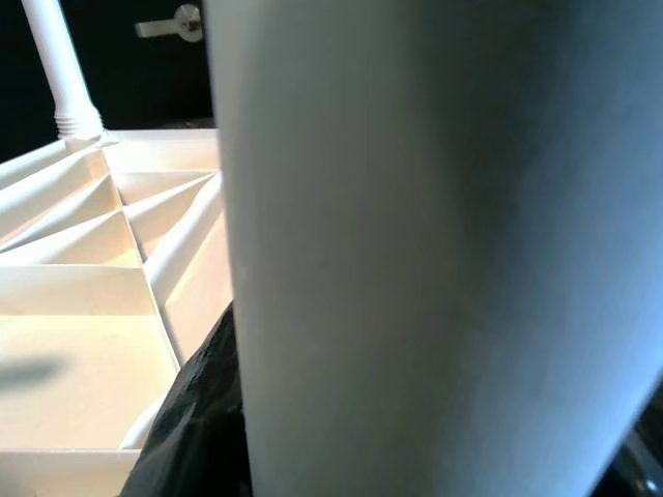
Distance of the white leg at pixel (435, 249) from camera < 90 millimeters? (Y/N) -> Y
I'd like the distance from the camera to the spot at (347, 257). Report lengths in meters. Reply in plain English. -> The camera sees the spot at (347, 257) at a depth of 0.046 meters.
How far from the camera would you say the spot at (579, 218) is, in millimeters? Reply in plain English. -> From the viewpoint of this photo, the spot at (579, 218) is 46 millimeters away.
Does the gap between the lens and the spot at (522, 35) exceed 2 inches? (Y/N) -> N
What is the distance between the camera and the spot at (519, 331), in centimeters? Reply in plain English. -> From the lens, the spot at (519, 331) is about 5.0 centimeters away.
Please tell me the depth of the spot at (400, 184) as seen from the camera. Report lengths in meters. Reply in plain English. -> From where the picture was taken, the spot at (400, 184) is about 0.042 meters away.
